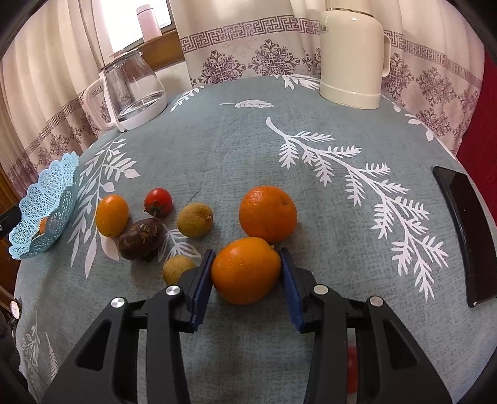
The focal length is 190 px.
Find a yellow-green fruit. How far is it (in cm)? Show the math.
Location: (195, 218)
Edge pixels: (177, 220), (213, 220)
Size in pixels = 213 - 177 = 36 px
Actual size: about 2.7 cm
Distance from the camera = focal length * actual size / size in pixels = 190 * 2.7 / 36 = 14.2 cm
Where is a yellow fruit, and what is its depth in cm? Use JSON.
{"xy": [112, 212], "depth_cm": 14.9}
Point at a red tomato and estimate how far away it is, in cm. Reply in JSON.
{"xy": [159, 205], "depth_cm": 15.7}
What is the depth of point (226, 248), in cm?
10.3
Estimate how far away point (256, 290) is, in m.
0.094
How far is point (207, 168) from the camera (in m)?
0.202
